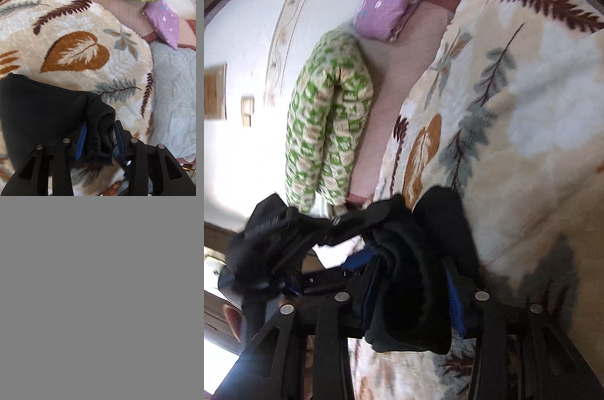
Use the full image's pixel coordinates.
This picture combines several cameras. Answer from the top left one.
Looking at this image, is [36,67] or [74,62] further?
[74,62]

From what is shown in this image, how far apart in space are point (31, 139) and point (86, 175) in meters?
0.157

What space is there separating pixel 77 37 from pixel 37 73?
0.117 meters

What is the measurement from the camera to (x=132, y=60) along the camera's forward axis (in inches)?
11.09

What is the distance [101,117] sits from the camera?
12.6 centimetres

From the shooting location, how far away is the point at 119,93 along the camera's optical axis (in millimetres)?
237

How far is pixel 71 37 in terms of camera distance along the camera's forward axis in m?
0.167

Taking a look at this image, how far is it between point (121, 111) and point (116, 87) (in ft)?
0.209

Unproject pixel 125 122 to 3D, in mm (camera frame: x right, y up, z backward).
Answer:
(78, -70, -249)

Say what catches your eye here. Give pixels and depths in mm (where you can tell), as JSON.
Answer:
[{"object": "grey pillow", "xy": [180, 98], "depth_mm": 273}, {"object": "purple pillow", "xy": [163, 22]}, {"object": "black pants", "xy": [44, 108], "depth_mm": 129}, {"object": "leaf-patterned blanket", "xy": [77, 50], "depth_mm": 176}]

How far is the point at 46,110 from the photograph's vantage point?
130 millimetres

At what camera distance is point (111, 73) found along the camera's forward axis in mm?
226

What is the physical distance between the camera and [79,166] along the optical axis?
0.166 m

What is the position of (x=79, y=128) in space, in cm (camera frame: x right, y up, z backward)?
(-2.1, -3.6, -10.4)

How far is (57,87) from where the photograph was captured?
5.69 inches

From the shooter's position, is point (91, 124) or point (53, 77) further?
point (53, 77)

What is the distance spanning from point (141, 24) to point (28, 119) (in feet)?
1.579

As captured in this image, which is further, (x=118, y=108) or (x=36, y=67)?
(x=118, y=108)
